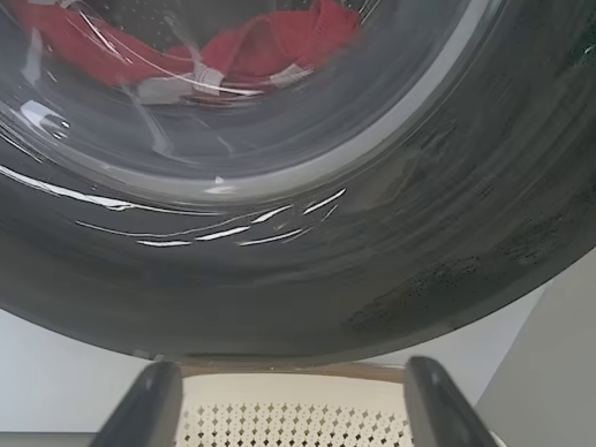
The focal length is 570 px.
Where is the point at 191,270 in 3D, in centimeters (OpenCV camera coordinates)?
(-6.9, 3.2, 36.9)

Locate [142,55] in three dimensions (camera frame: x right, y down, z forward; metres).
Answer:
(-0.109, -0.116, 0.421)

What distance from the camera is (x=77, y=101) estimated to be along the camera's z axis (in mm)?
394

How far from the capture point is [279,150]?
0.399 meters

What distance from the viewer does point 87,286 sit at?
14.42 inches

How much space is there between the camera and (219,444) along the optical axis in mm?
515

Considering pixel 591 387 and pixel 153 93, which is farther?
pixel 591 387

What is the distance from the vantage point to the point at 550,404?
0.686 m

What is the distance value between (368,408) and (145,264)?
26.1 centimetres

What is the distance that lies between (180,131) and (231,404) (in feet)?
0.799

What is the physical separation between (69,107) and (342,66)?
182 mm

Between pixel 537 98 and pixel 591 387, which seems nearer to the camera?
pixel 537 98

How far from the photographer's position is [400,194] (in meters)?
0.360

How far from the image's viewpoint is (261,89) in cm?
43.0

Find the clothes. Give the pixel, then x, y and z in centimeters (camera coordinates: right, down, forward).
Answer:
(269, 45), at (-2.0, -12.3, 42.5)

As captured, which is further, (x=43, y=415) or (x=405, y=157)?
(x=43, y=415)

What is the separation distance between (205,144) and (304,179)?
0.238 ft

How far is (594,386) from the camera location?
0.725 metres
